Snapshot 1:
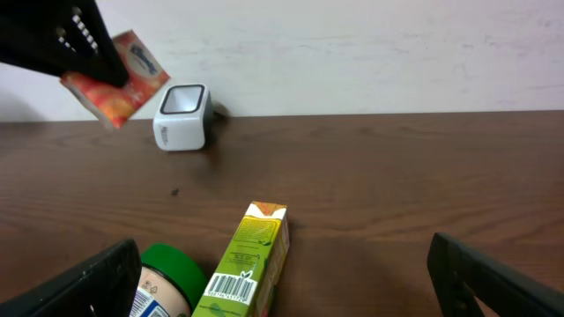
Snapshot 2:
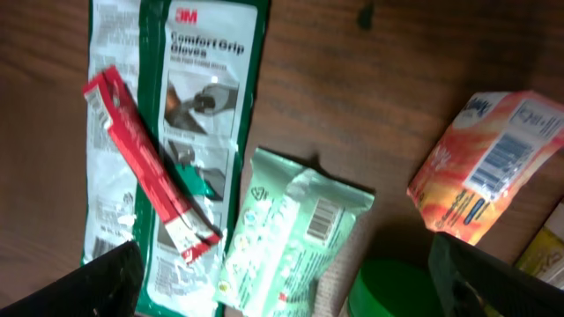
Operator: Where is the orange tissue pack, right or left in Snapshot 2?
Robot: right
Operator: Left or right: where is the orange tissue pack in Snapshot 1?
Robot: left
